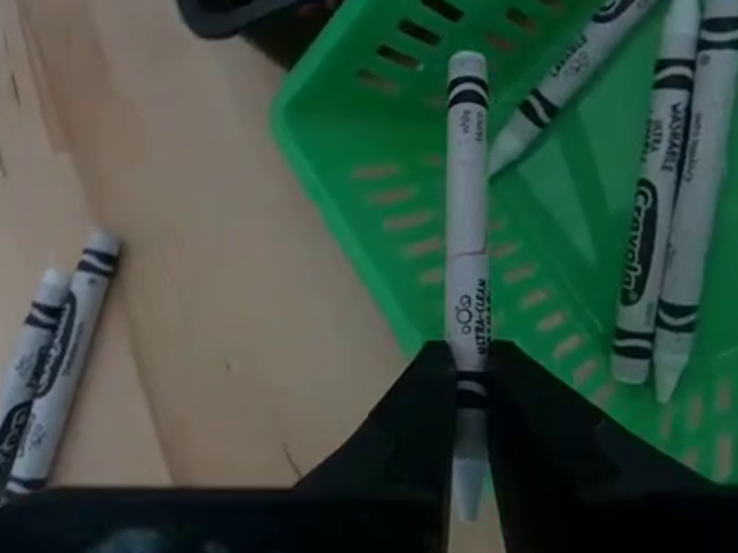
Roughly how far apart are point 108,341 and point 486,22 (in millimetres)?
129

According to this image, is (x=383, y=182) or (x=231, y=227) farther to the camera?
(x=231, y=227)

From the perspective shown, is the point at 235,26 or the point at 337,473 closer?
the point at 337,473

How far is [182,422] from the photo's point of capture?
0.527ft

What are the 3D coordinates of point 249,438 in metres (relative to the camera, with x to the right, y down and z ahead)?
(-0.031, 0.042, 0.157)

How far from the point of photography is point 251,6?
120mm

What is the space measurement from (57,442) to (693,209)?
0.174 meters

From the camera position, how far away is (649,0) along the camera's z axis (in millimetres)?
142

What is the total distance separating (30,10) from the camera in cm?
19.5

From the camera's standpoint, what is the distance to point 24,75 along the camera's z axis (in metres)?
0.190

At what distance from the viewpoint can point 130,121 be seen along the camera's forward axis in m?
0.181

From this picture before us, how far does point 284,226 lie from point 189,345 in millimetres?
41

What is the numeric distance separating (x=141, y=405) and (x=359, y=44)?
0.109m

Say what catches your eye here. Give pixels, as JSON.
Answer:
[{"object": "grey-silver crayon", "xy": [464, 211]}]

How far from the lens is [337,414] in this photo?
0.154 metres

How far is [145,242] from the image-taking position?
0.566 feet

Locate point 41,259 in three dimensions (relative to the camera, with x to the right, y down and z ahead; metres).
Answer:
(-0.094, -0.005, 0.177)

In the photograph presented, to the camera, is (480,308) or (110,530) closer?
(110,530)
